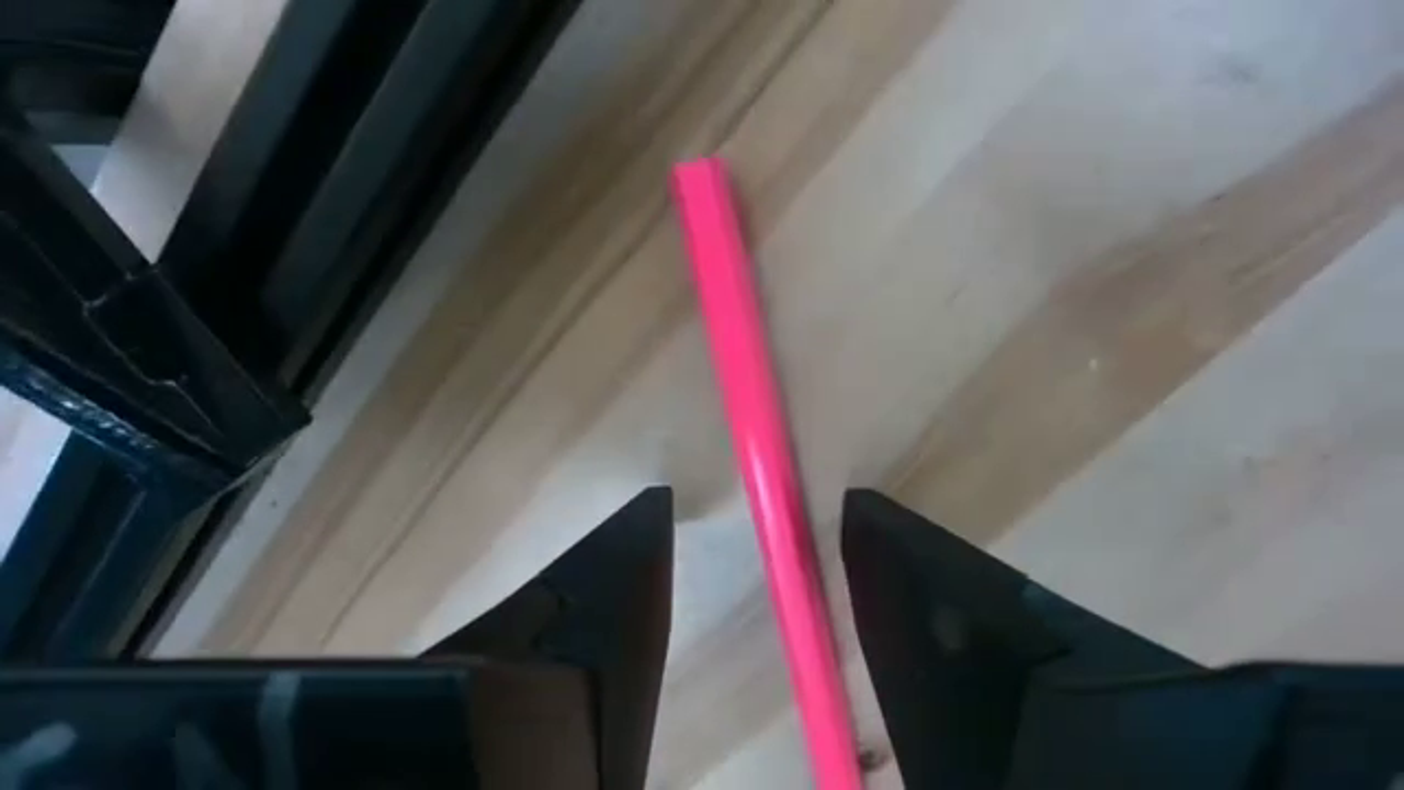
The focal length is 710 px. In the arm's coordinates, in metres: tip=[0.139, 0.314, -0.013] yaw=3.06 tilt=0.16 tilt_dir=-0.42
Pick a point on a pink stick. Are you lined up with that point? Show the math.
Pink stick: at (751, 459)
Spot straight below the gripper: (772, 524)
Gap right in the image ≈ -0.004 m
Gap up in the image ≈ 0.011 m
Image right, in the arm's axes = (cos(yaw), sin(yaw)) = (cos(3.06), sin(3.06)) = (-0.997, 0.082)
Image up, in the arm's axes = (-sin(yaw), cos(yaw)) = (-0.082, -0.997)
Move = gap right × image right + gap up × image up = -0.004 × (-0.997, 0.082) + 0.011 × (-0.082, -0.997) = (0.003, -0.011) m
Goal = tip + move = (0.139, 0.314) + (0.003, -0.011) = (0.142, 0.303) m
Length of the move = √(0.003² + (-0.011)²) = 0.011 m
Lined up (within 0.02 m)? 0.011 < 0.02, so yes
